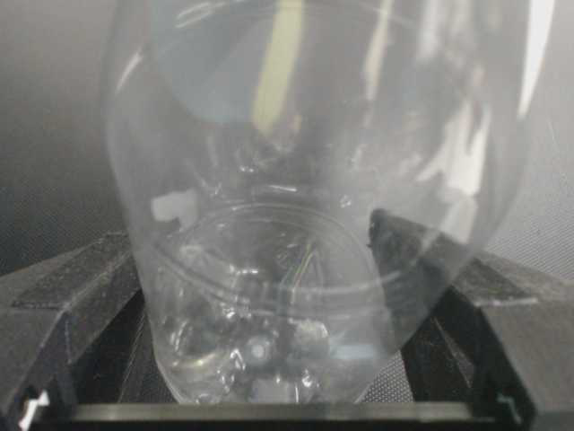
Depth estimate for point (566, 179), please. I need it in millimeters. 253 mm
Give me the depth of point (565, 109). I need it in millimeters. 274 mm
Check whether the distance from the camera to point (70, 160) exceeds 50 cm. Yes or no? No
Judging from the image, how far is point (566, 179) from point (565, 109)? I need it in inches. 1.6 in
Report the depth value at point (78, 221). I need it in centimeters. 21.4 cm
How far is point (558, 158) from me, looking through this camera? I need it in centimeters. 25.9 cm
